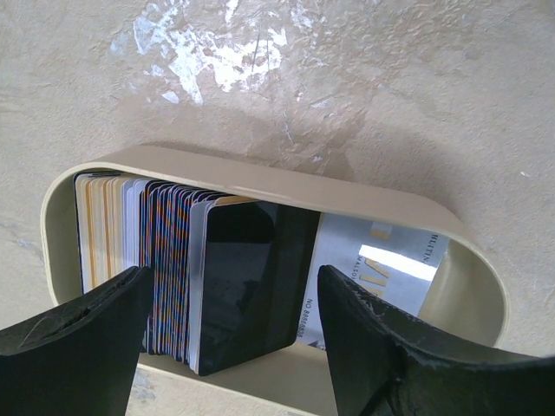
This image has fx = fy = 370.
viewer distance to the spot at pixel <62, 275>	16.4 cm.
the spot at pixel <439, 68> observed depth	14.7 cm.
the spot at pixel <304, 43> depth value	15.2 cm.
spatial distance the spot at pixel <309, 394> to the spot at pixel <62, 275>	12.6 cm.
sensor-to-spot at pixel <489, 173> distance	15.8 cm.
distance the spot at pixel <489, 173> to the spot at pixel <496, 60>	4.4 cm.
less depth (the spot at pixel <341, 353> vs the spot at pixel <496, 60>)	The spot at pixel <341, 353>.
